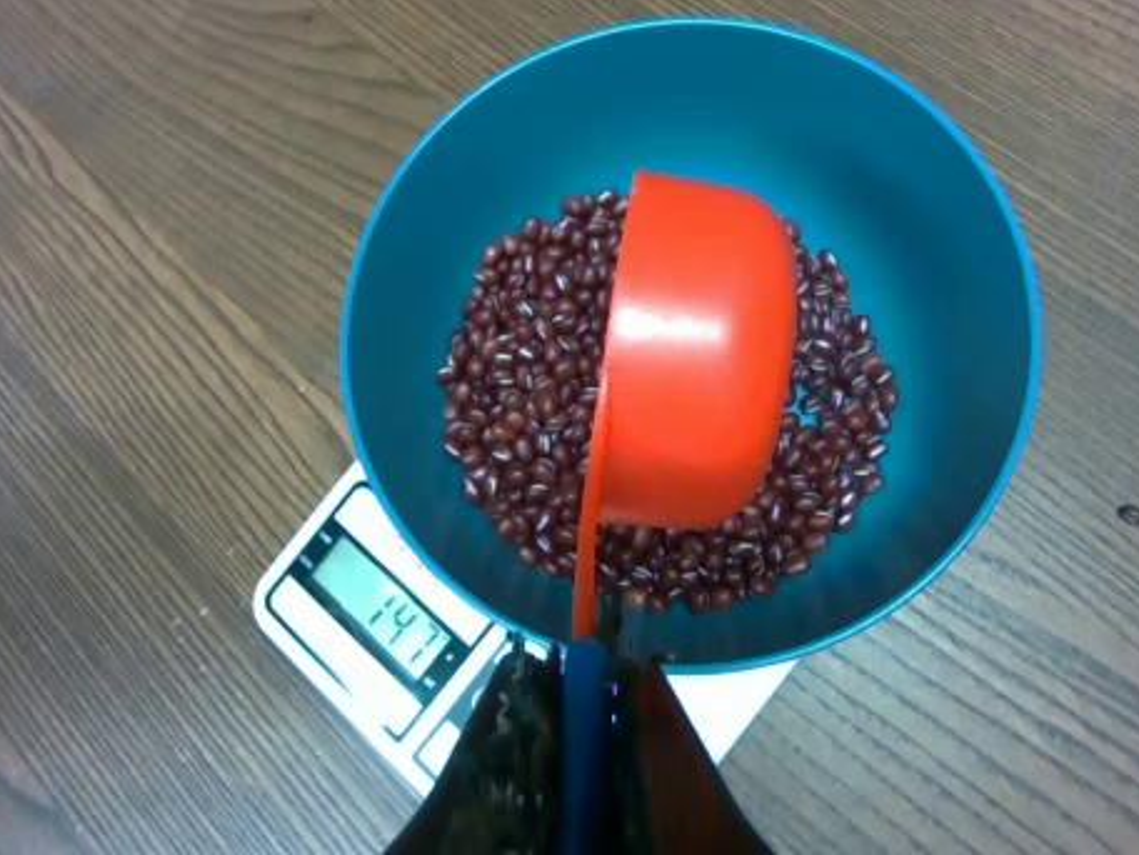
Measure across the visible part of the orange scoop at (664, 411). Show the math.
Real span ~ 2.8 cm
Endpoints: (598, 402), (774, 428)
Apparent span = sqrt((774 - 598)**2 + (428 - 402)**2) = 178 px
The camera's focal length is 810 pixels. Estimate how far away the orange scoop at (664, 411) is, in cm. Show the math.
Distance from the camera = focal length * real span / apparent span = 810 * 2.8 / 178 = 12.7 cm
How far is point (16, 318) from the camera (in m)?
0.336
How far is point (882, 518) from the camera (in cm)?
22.2
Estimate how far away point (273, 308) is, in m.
0.325
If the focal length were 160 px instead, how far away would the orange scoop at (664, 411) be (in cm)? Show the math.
Distance from the camera = focal length * real span / apparent span = 160 * 2.8 / 178 = 2.5 cm
